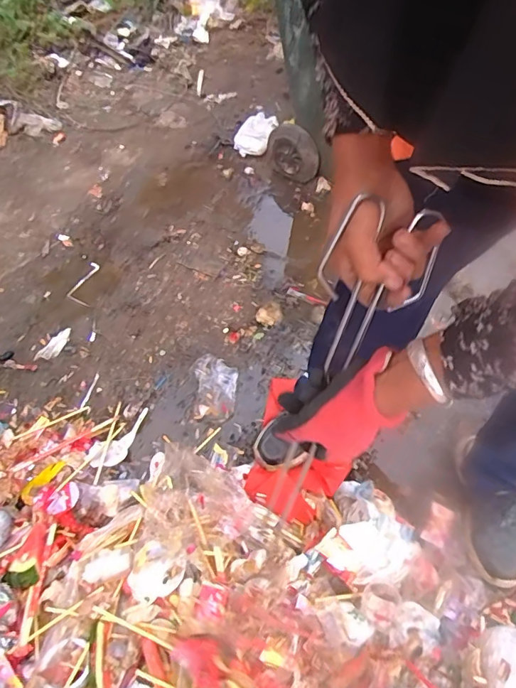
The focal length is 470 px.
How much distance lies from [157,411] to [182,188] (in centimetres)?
85.5

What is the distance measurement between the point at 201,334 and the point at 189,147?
92.2 centimetres

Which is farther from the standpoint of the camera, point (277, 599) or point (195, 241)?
point (195, 241)

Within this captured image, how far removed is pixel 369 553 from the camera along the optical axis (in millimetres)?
816

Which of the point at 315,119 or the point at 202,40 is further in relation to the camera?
the point at 202,40

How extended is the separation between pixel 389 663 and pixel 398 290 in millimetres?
572

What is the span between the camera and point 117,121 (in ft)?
6.40

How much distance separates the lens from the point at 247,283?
1.34 m

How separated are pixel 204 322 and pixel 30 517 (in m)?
0.60

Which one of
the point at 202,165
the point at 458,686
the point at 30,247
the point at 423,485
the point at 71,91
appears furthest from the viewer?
the point at 71,91

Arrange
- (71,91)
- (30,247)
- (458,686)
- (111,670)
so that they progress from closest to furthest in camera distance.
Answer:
(458,686) < (111,670) < (30,247) < (71,91)

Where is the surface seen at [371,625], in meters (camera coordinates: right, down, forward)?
(0.178, 0.442, 0.740)

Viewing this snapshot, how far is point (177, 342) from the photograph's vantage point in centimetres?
122.3

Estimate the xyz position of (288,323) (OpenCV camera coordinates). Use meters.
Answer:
(0.080, -0.054, 1.247)

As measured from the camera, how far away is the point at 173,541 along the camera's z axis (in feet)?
2.61

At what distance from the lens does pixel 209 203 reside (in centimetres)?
155.7

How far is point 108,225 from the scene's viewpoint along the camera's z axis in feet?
5.10

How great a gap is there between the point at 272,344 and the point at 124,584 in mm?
637

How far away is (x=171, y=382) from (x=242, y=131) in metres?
1.04

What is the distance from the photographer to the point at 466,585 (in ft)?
2.67

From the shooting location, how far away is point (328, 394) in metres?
0.43

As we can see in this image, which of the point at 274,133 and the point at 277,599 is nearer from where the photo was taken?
the point at 277,599

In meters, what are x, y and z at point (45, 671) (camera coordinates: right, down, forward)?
(-0.320, 0.494, 0.711)
